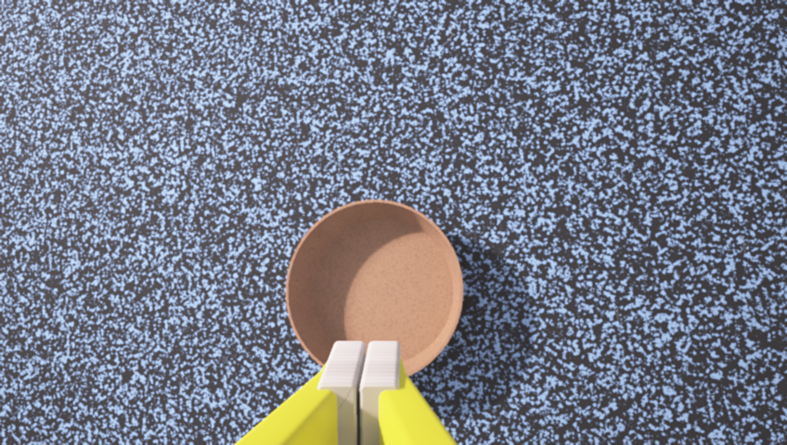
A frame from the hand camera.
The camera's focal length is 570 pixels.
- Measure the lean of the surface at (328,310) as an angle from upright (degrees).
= 90
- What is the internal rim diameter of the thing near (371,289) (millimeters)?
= 97
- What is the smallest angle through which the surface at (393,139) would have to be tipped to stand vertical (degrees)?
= 90
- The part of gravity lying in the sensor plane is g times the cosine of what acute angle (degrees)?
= 76
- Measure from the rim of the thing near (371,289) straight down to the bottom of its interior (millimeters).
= 23
